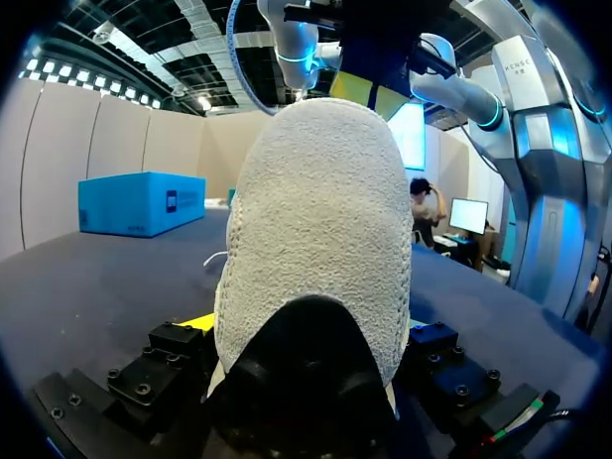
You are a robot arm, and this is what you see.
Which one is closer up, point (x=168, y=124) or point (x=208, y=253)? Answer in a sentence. Between point (x=208, y=253) and point (x=168, y=124), the nearer to the camera turns out to be point (x=208, y=253).
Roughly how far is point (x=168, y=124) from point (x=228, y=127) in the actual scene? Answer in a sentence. Between point (x=168, y=124) and point (x=228, y=127), the distance is 0.81 m.
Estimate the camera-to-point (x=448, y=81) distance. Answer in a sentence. The range from the camera to point (x=448, y=81) is 0.30 m.
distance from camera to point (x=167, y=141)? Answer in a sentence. In this image, the depth of point (x=167, y=141) is roughly 1.99 m.
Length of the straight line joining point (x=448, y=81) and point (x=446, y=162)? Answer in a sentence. A string stretched from point (x=448, y=81) to point (x=446, y=162) would measure 2.48 m.
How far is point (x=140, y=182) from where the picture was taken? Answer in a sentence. Seen from the camera, point (x=140, y=182) lies at a depth of 0.33 m.
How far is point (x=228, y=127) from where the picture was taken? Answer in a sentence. Relative to the camera, point (x=228, y=127) sits at a depth of 2.34 m.
